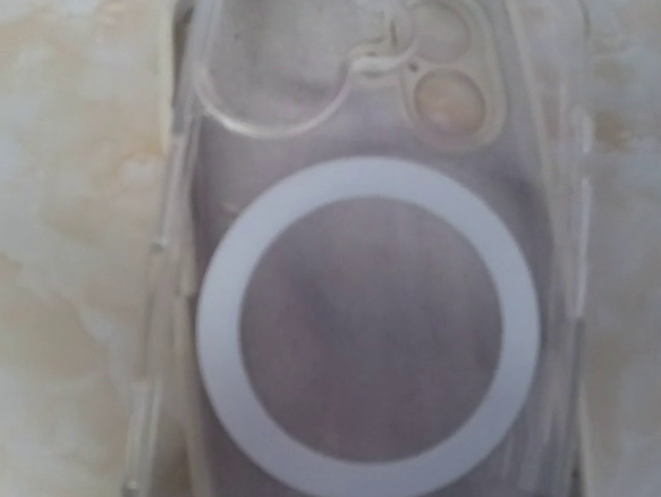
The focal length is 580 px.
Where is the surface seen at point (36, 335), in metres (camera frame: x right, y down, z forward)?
(-0.059, 0.017, 0.108)

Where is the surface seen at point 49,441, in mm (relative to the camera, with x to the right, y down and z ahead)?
(-56, 39, 105)

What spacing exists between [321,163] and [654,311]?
0.09 m

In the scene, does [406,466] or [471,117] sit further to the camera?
[471,117]

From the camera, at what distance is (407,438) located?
0.10 meters

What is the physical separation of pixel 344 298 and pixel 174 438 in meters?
0.04

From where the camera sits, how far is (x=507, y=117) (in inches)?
4.91

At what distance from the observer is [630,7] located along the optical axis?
0.447 ft

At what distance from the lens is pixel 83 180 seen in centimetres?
11.3

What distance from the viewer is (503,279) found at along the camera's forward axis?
10.8cm

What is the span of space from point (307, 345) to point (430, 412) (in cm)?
2.6

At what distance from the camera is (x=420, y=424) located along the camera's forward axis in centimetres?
10.4

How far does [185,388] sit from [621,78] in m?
0.12

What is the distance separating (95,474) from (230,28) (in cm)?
9.7

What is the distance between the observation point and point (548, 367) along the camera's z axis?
116 millimetres

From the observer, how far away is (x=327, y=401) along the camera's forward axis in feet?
0.34

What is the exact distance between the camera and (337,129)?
11.9 centimetres

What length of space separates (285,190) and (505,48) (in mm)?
64

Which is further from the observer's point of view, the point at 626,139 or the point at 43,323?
the point at 626,139

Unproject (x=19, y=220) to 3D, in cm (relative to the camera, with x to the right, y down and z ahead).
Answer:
(-6.4, -0.6, 11.0)
